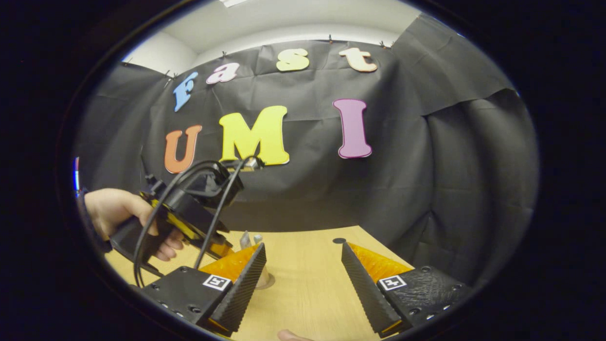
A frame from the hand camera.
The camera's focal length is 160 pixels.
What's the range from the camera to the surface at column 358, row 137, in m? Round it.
0.64m.
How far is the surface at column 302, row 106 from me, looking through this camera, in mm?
700mm.
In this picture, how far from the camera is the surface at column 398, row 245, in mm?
619mm.
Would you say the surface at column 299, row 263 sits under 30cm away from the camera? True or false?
False.
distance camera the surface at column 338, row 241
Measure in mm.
538mm.
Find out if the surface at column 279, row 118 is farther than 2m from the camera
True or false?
False.
